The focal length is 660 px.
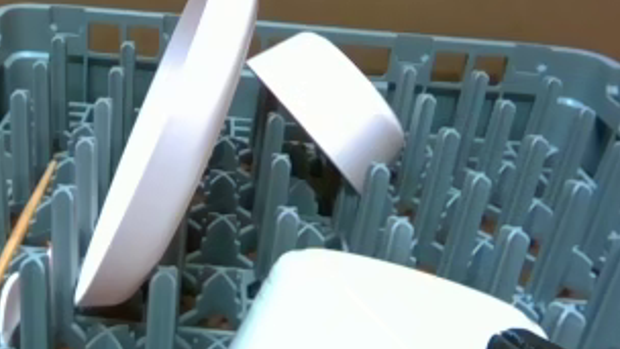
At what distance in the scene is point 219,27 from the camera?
0.238 meters

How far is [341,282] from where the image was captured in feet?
0.845

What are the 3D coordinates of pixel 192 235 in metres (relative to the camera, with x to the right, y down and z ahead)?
(-0.074, 0.038, 0.413)

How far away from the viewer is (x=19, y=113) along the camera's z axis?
1.250 ft

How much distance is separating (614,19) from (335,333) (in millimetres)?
484

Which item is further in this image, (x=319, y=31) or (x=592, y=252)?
(x=319, y=31)

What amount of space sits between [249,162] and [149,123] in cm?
13.5

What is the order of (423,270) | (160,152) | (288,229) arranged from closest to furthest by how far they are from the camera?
(160,152) < (288,229) < (423,270)

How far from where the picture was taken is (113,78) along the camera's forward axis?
0.428m

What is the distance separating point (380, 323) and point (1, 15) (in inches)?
15.48

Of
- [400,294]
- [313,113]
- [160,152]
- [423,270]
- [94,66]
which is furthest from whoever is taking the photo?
[94,66]

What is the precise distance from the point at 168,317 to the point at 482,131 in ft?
1.245

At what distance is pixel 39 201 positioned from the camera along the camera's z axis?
0.408 m

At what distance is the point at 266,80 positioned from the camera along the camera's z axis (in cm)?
40.0

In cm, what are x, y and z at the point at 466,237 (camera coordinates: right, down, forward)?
(8.4, 3.5, 40.4)

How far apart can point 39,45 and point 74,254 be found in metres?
0.271

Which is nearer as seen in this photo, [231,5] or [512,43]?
[231,5]

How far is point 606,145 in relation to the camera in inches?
21.53

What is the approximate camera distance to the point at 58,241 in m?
0.303

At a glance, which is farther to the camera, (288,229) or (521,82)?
(521,82)

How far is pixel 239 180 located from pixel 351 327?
253mm

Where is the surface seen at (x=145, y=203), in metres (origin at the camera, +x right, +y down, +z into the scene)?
(-0.060, 0.011, 0.235)

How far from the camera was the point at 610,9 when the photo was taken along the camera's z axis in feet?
1.984
